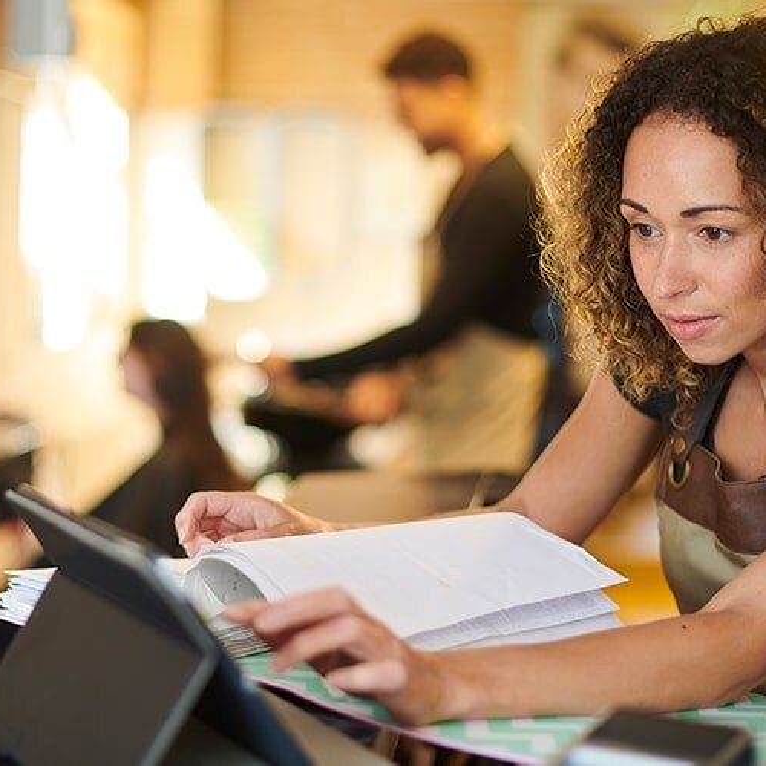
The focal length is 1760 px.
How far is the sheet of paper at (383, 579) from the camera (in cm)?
126.1
